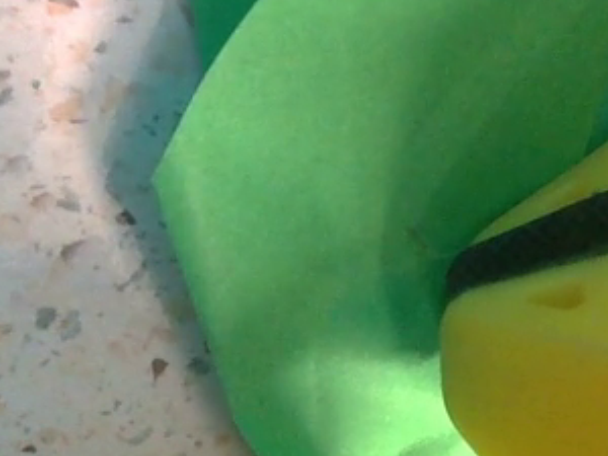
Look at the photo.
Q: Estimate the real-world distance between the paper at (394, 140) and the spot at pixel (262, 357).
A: roughly 2.7 centimeters
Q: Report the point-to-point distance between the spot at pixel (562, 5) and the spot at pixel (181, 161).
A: roughly 4.8 centimeters
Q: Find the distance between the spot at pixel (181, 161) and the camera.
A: roughly 7.2 centimeters
